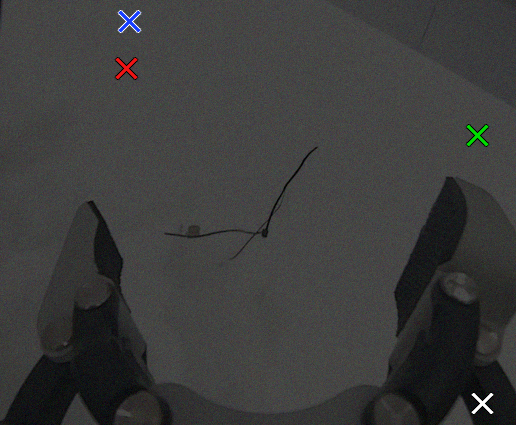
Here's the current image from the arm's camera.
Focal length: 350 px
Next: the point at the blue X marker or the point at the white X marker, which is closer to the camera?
point at the white X marker
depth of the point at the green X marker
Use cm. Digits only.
40.9
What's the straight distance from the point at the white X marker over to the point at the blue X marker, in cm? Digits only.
44.2
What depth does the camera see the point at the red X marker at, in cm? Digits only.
35.9
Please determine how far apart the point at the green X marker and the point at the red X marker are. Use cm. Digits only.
42.5
